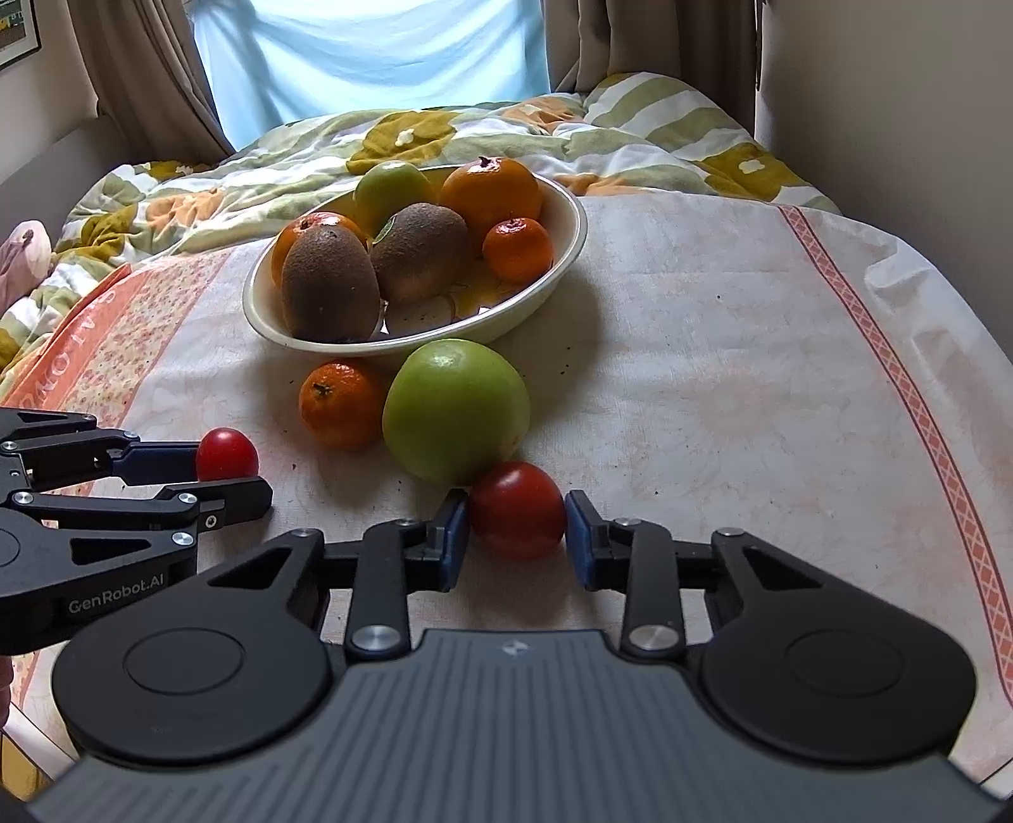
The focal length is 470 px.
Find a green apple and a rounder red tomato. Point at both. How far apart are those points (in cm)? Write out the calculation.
Green apple: at (459, 407), depth ≈ 15.2 cm
Rounder red tomato: at (226, 455), depth ≈ 17.0 cm
Gap across the image ≈ 10.4 cm
Depth gap = 17.0 - 15.2 = 1.8 cm
Straight-line distance = √(gap across the image² + depth gap²) = √(10.4² + 1.8²) = 10.6 cm
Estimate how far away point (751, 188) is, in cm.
68.6
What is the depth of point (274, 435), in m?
0.208
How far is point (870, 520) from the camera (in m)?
0.147
